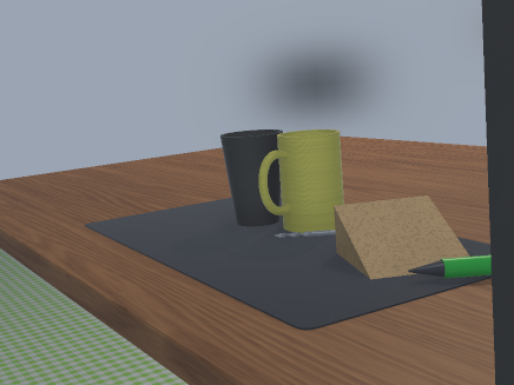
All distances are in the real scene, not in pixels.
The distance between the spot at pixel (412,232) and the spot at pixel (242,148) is 24.1 cm.
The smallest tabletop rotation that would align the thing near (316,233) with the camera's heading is 87°.
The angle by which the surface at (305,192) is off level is 90°.
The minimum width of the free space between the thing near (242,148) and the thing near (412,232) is 15.3 cm.
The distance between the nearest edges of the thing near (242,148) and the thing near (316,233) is 6.4 cm.
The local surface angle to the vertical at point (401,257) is 63°.
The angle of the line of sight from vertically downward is 80°.
